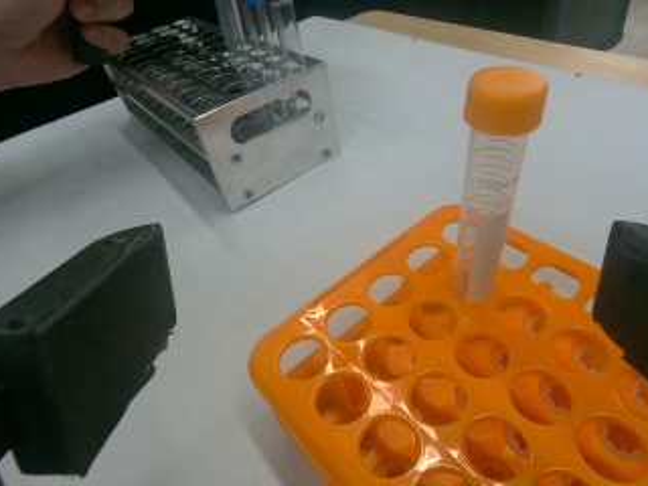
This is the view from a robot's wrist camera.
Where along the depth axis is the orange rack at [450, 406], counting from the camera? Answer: That's 14.0 cm.
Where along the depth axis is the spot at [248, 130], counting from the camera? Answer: That's 30.3 cm.
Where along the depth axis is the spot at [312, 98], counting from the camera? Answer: That's 31.3 cm.
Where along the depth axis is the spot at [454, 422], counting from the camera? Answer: That's 13.6 cm.
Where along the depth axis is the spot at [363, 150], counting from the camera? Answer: That's 34.8 cm.
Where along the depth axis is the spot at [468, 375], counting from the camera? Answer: That's 14.3 cm.
